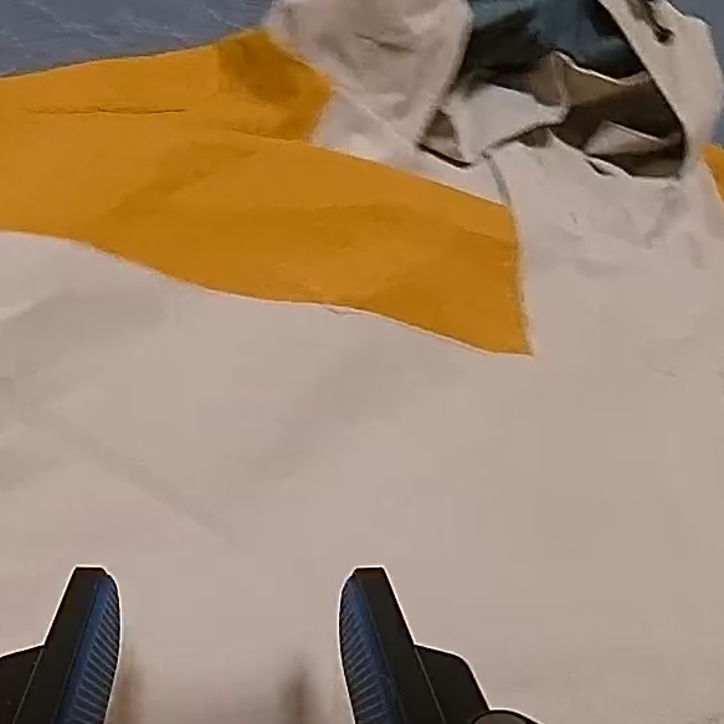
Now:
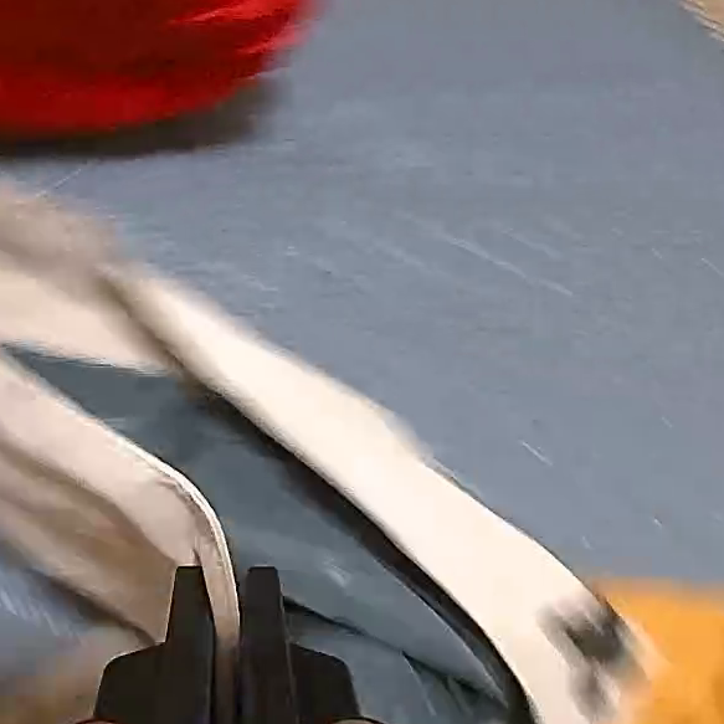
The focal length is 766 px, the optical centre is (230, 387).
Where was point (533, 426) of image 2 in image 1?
hidden
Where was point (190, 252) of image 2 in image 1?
out of view
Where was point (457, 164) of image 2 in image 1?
out of view
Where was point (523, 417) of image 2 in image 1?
hidden
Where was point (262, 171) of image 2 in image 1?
out of view
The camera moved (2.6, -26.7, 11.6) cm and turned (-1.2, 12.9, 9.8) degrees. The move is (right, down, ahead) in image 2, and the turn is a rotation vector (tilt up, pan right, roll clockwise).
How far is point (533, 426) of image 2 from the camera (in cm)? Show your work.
Same point in image 1: hidden, so can't triangulate
Depth by eye ≈ 36.0 cm
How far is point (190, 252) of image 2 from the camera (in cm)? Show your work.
Same point in image 1: out of view, so can't triangulate
Depth by eye ≈ 36.6 cm
